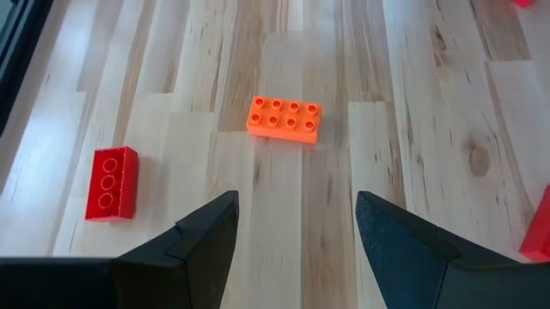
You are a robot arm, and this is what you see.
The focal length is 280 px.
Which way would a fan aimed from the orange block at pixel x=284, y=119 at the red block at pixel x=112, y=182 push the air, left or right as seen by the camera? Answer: Left.
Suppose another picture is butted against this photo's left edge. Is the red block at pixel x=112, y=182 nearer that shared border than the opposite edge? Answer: Yes.
